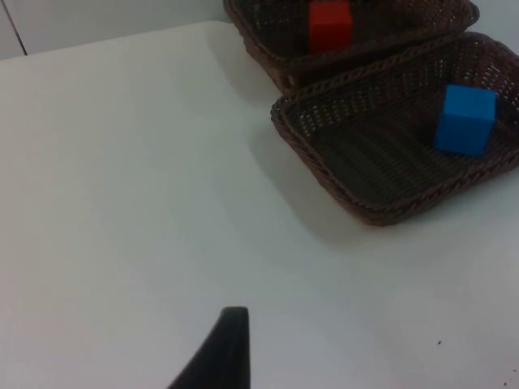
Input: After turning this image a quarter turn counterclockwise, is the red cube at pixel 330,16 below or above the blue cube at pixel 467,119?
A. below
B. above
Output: A. below
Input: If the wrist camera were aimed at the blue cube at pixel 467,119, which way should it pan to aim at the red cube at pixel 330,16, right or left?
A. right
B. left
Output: B. left
